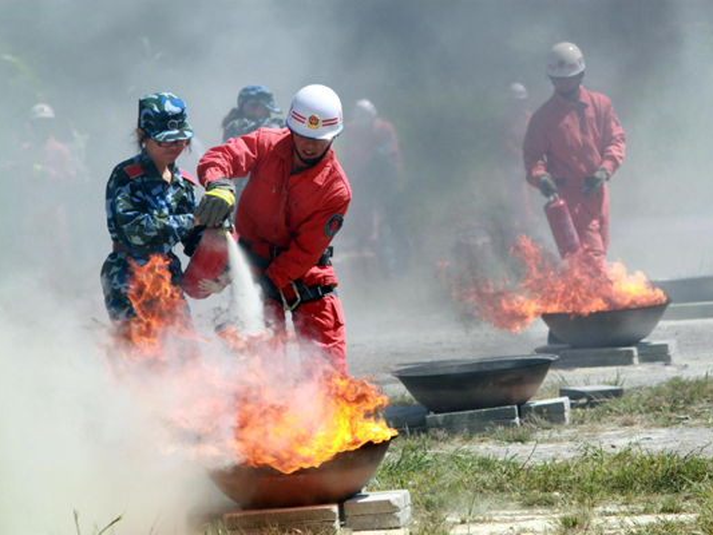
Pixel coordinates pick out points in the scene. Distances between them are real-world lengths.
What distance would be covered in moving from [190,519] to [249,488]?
1.51 feet

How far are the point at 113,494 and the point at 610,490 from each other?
7.26 feet

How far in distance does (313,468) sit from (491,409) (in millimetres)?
4277

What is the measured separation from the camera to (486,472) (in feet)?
28.7

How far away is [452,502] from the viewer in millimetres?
7755

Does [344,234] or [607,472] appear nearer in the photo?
[607,472]

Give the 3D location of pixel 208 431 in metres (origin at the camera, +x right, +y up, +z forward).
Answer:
(-0.58, -0.64, 6.83)

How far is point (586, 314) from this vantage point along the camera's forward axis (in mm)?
15788

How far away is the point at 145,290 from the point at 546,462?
2.53 m

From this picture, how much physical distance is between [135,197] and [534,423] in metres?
3.88

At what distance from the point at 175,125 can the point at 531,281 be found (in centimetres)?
865

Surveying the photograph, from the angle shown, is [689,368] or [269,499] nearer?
[269,499]

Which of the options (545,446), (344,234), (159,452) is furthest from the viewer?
(344,234)

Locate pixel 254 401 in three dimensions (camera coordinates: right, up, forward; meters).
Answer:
(-0.41, -0.54, 6.97)

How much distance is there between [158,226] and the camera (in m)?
8.20

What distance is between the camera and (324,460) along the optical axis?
693cm

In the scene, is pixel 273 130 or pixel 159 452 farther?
pixel 273 130

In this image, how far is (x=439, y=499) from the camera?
778 centimetres

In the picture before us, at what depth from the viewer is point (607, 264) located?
63.1 feet

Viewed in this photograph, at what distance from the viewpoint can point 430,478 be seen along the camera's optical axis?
28.2 feet

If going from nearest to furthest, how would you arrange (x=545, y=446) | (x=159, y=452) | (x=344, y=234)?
(x=159, y=452), (x=545, y=446), (x=344, y=234)

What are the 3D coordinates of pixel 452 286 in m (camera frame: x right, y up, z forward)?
(1.35, -0.27, 24.27)

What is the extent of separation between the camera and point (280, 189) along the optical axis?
8.85 metres
